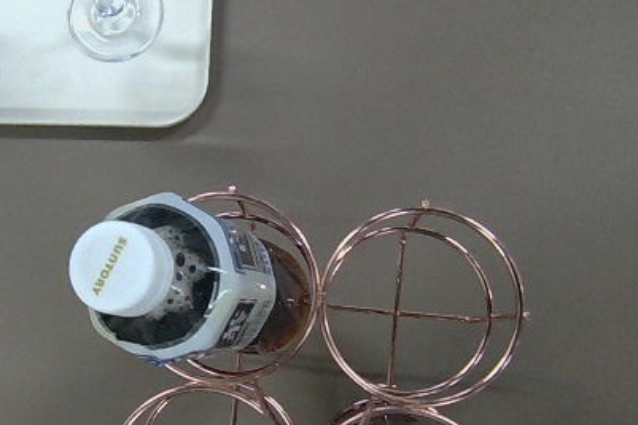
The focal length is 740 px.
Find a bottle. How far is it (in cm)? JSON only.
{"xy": [225, 279], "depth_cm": 30.1}
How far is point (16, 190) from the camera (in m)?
0.532
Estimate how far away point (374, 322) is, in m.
0.499
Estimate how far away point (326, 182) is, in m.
0.514
